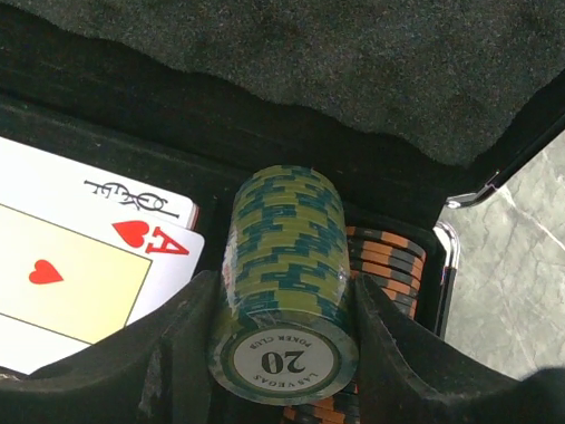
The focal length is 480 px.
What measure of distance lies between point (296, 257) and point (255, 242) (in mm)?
14

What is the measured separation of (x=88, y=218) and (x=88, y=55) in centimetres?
5.6

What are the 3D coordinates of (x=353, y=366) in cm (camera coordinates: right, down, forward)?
(1.9, 4.0, 12.5)

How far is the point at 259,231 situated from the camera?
0.141 metres

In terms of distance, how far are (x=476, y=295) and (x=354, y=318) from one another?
12.7cm

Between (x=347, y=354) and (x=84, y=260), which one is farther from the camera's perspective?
(x=84, y=260)

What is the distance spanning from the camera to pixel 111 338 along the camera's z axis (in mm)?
94

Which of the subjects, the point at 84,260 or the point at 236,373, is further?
the point at 84,260

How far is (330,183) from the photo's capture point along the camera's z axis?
168 millimetres

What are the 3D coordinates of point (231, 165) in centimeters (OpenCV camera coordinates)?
(-1.8, -1.6, 17.5)

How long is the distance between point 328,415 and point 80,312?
90 mm

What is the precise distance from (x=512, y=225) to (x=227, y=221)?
0.149 meters

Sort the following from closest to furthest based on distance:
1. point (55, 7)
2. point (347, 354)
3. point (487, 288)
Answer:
point (347, 354) < point (55, 7) < point (487, 288)

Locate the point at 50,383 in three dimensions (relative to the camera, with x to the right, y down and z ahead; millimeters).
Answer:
(-30, 23, 64)

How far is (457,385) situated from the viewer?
0.065 metres

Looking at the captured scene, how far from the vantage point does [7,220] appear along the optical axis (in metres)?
0.167

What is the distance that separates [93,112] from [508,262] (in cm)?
19.9

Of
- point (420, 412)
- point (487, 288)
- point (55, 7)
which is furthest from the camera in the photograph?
point (487, 288)

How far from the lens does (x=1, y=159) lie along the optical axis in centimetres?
17.1

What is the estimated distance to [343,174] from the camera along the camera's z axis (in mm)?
180

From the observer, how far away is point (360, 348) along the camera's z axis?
0.123 metres

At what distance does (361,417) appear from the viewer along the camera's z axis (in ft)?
0.401
